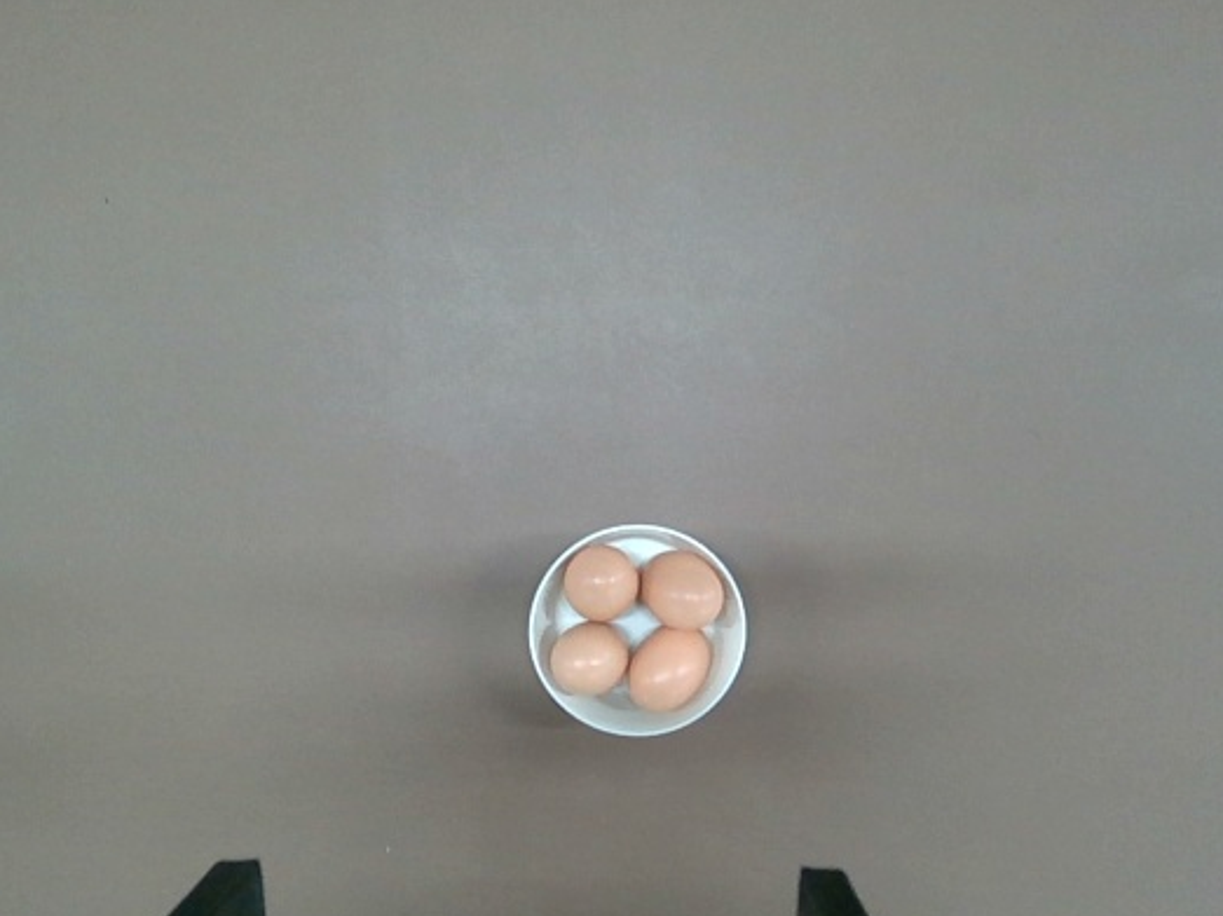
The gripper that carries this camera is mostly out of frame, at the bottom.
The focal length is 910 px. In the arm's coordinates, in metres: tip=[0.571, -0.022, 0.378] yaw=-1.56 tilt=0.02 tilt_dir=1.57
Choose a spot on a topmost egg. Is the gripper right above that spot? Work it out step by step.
Topmost egg: pixel (600, 582)
Spot straight below the gripper: (583, 596)
Offset right in the picture ≈ 0.009 m
Offset up in the picture ≈ 0.008 m
Picture right, in the arm's axes = (cos(yaw), sin(yaw)) = (cos(-1.56), sin(-1.56)) = (0.011, -1.000)
Picture up, in the arm's axes = (-sin(yaw), cos(yaw)) = (1.000, 0.011)
Move = offset right × picture right + offset up × picture up = 0.009 × (0.011, -1.000) + 0.008 × (1.000, 0.011) = (0.008, -0.009) m
Goal = tip + move = (0.571, -0.022) + (0.008, -0.009) = (0.579, -0.031) m
Length of the move = √(0.008² + (-0.009)²) = 0.012 m
Lined up (within 0.02 m)? 0.012 < 0.02, so yes
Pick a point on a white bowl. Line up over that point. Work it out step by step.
White bowl: pixel (617, 715)
Spot straight below the gripper: (583, 596)
Offset right in the picture ≈ 0.017 m
Offset up in the picture ≈ -0.072 m
Picture right, in the arm's axes = (cos(yaw), sin(yaw)) = (cos(-1.56), sin(-1.56)) = (0.011, -1.000)
Picture up, in the arm's axes = (-sin(yaw), cos(yaw)) = (1.000, 0.011)
Move = offset right × picture right + offset up × picture up = 0.017 × (0.011, -1.000) + (-0.072) × (1.000, 0.011) = (-0.072, -0.018) m
Goal = tip + move = (0.571, -0.022) + (-0.072, -0.018) = (0.499, -0.040) m
Length of the move = √((-0.072)² + (-0.018)²) = 0.074 m
Lined up before the move (within 0.02 m)? 0.074 ≥ 0.02, so no
